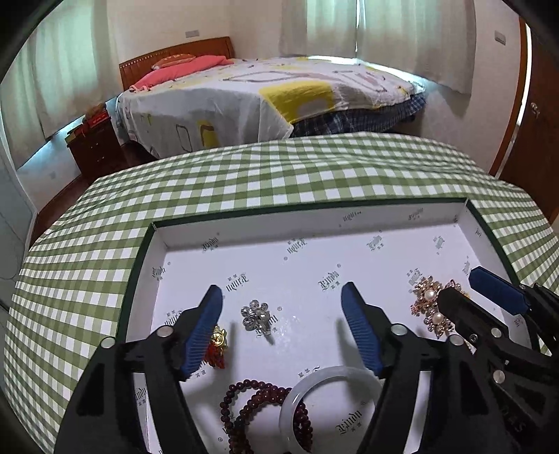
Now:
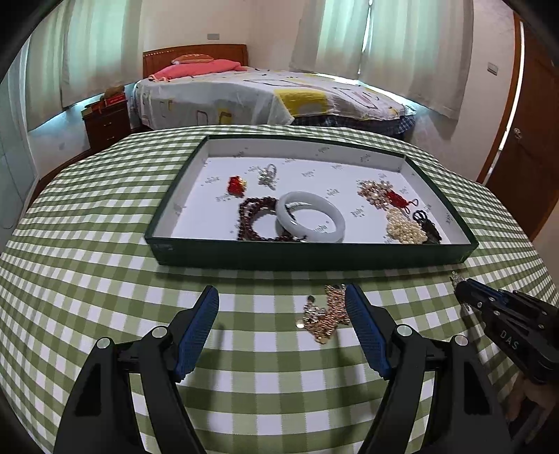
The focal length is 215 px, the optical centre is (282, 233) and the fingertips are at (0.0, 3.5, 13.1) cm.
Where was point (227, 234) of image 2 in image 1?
[213, 434]
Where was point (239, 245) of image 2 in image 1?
out of view
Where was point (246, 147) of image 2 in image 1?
[219, 232]
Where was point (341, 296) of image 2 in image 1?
out of view
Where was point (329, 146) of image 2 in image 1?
[360, 209]
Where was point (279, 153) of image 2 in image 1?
[278, 233]
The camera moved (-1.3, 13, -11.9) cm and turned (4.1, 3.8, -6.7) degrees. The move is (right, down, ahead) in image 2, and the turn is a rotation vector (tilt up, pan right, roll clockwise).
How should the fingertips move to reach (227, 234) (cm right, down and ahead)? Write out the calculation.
Match in image 1: (213, 434)
Lens distortion: too large to triangulate
Estimated depth ≈ 19.0 cm
Right of the camera = (x − centre x) × depth / focal length = (227 − 282) × 19.0 / 215 = -4.9 cm
Down from the camera = (y − centre y) × depth / focal length = (234 − 233) × 19.0 / 215 = 0.1 cm
Offset = (right, down, depth) − fingertips = (-4.9, 0.1, 19.0) − (0.0, 3.5, 13.1) = (-4.9, -3.4, 5.9) cm
Between the fingers? no
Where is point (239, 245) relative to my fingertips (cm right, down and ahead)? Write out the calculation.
Match in image 1: out of view, so can't triangulate
Estimated depth ≈ 14.2 cm
Right of the camera = (x − centre x) × depth / focal length = (239 − 282) × 14.2 / 215 = -2.8 cm
Down from the camera = (y − centre y) × depth / focal length = (245 − 233) × 14.2 / 215 = 0.8 cm
Offset = (right, down, depth) − fingertips = (-2.8, 0.8, 14.2) − (0.0, 3.5, 13.1) = (-2.8, -2.7, 1.1) cm
Between the fingers? no
